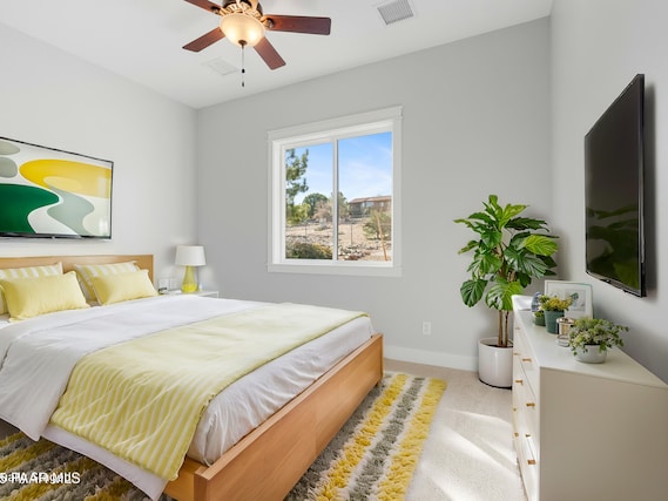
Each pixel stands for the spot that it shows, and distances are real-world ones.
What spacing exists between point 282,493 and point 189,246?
3389 mm

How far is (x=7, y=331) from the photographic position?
209 centimetres

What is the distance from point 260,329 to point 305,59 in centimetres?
271

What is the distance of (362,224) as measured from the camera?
12.6ft

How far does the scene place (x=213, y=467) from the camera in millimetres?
1176

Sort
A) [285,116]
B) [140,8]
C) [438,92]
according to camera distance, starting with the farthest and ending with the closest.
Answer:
[285,116]
[438,92]
[140,8]

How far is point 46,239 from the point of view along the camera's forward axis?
125 inches

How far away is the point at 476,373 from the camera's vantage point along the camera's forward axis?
307cm

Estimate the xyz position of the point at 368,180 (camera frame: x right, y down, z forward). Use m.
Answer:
(0.37, -0.76, 3.80)

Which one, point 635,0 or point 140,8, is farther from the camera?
point 140,8

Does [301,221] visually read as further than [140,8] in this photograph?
Yes

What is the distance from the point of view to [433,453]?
1.90 meters

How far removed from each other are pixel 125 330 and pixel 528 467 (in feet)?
7.16

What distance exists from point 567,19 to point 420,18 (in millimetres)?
1093

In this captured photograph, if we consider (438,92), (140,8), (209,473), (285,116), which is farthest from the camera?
(285,116)

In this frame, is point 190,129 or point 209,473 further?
point 190,129

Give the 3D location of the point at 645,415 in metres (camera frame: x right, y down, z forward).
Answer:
(0.88, 0.47, 0.97)

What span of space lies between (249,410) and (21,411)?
1273 mm

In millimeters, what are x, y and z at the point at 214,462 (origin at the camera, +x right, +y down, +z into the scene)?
(-412, 734, 1216)

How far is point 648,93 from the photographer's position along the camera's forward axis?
1.15 metres

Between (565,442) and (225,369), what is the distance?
1245 millimetres

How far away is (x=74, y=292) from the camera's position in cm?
284

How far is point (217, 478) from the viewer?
1.16 metres
